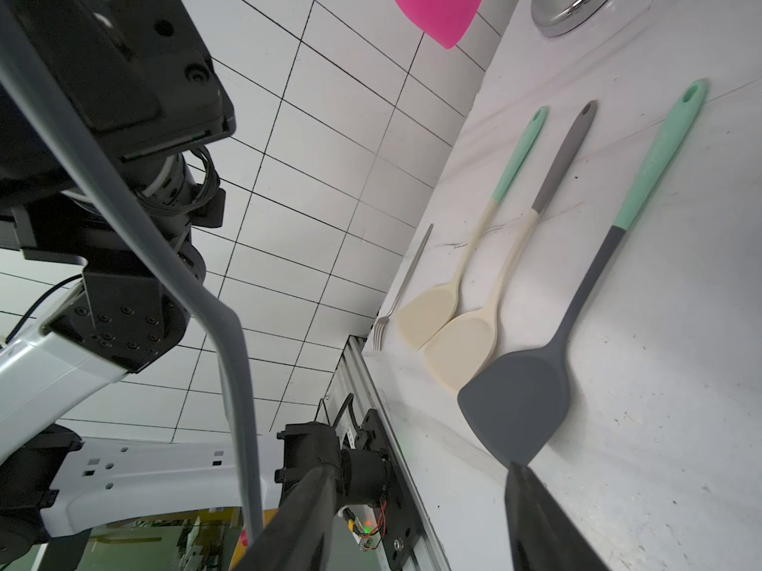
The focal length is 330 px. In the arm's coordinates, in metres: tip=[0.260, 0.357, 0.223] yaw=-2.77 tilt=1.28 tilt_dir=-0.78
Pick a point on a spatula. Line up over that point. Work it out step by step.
Spatula: pixel (513, 401)
Going straight down, the gripper lands at: (695, 516)
Offset right in the image ≈ -0.097 m
Offset up in the image ≈ 0.083 m
Image right, in the arm's axes = (cos(yaw), sin(yaw)) = (cos(-2.77), sin(-2.77)) = (-0.932, -0.363)
Image up, in the arm's axes = (-sin(yaw), cos(yaw)) = (0.363, -0.932)
Move = offset right * image right + offset up * image up = -0.097 * (-0.932, -0.363) + 0.083 * (0.363, -0.932) = (0.121, -0.042) m
Goal = tip + move = (0.260, 0.357) + (0.121, -0.042) = (0.381, 0.315) m
Distance to move = sqrt(0.121^2 + (-0.042)^2) = 0.128 m
Lined up before moving (within 0.02 m)? 0.128 >= 0.02, so no
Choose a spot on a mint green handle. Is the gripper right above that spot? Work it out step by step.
Mint green handle: pixel (681, 116)
Going straight down, the gripper lands at: (695, 516)
Offset right in the image ≈ 0.097 m (as if seen from straight overhead; perspective puts the point's pixel left of the landing spot)
Offset up in the image ≈ 0.243 m
Image right, in the arm's axes = (cos(yaw), sin(yaw)) = (cos(-2.77), sin(-2.77)) = (-0.932, -0.363)
Image up, in the arm's axes = (-sin(yaw), cos(yaw)) = (0.363, -0.932)
Move = offset right * image right + offset up * image up = 0.097 * (-0.932, -0.363) + 0.243 * (0.363, -0.932) = (-0.002, -0.262) m
Goal = tip + move = (0.260, 0.357) + (-0.002, -0.262) = (0.258, 0.095) m
Distance to move = sqrt((-0.002)^2 + (-0.262)^2) = 0.262 m
Lined up (within 0.02 m)? 0.262 >= 0.02, so no
